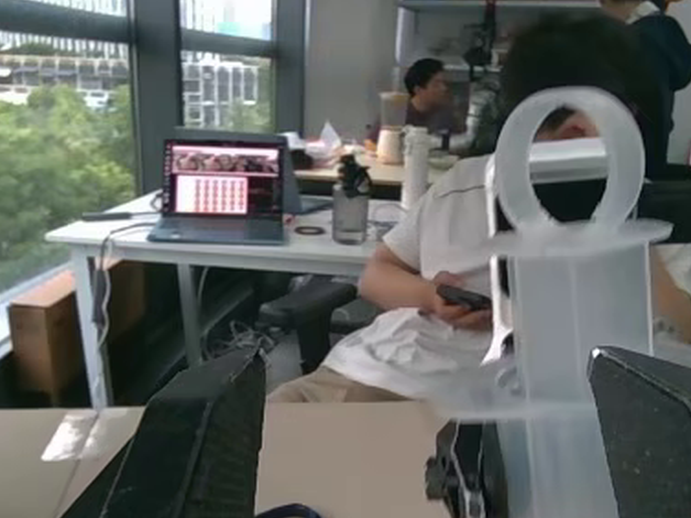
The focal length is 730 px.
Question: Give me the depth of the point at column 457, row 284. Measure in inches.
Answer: The camera is 41.2 in from the point at column 457, row 284.

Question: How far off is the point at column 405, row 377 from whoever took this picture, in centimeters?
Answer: The camera is 107.7 cm from the point at column 405, row 377.

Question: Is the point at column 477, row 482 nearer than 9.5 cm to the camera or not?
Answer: Nope.

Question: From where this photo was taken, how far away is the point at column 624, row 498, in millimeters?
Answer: The camera is 89 mm from the point at column 624, row 498.

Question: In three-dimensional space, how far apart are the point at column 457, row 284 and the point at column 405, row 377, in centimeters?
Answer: My estimate is 16.1 cm.

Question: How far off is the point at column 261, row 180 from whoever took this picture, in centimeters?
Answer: It's about 176.4 cm away.

